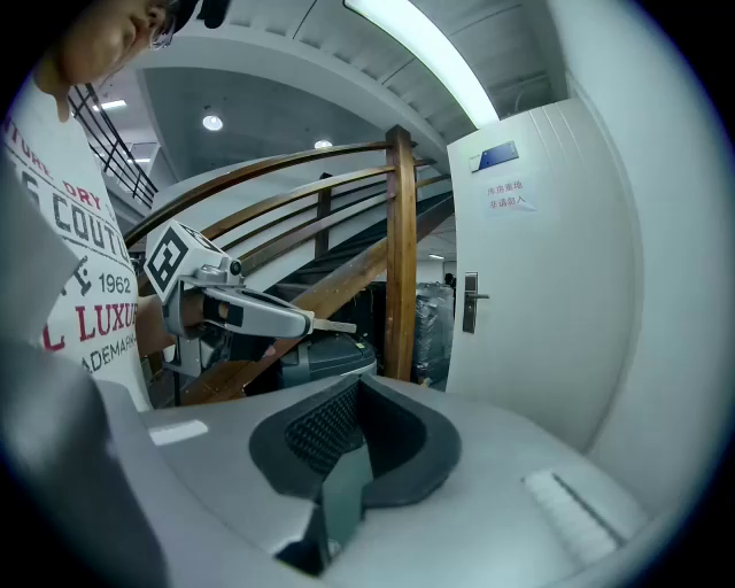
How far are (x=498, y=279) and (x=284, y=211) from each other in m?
2.340

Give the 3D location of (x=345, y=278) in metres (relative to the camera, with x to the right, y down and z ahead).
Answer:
(-0.136, -0.078, 1.071)

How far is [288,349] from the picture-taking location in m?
0.878

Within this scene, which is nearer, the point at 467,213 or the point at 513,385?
the point at 513,385

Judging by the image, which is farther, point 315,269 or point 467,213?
point 315,269

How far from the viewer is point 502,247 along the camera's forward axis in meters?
0.758

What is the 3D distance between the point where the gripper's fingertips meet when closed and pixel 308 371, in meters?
0.871

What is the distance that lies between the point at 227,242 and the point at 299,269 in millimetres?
911

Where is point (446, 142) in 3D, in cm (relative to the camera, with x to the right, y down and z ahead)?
(86.0, -161.0, 145.2)

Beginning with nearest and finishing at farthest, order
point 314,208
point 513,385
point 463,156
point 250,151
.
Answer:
point 513,385 < point 463,156 < point 250,151 < point 314,208

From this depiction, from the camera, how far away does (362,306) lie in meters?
1.678

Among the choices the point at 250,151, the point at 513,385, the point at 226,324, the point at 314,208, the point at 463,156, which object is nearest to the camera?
the point at 226,324

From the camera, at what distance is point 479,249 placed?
2.843 ft

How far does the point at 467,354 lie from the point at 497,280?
45.8 centimetres

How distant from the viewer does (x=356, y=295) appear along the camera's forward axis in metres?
1.652

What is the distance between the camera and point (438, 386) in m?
1.642

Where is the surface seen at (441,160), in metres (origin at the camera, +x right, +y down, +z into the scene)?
(0.817, -1.436, 1.556)

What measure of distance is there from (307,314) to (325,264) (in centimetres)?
174.3

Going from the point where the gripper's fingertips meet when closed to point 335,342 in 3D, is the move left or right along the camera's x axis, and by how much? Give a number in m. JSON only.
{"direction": "left", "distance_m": 0.195}

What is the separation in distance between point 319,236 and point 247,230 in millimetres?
937

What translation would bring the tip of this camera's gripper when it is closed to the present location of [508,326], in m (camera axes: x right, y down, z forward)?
(0.728, 0.129, 0.630)

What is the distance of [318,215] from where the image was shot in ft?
7.487

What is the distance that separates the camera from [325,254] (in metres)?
2.142

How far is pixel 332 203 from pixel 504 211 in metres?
2.240

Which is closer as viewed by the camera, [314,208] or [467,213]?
[467,213]

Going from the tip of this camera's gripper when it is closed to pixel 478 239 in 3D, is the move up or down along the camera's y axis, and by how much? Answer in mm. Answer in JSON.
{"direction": "up", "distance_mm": 346}

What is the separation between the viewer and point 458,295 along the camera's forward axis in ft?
3.204
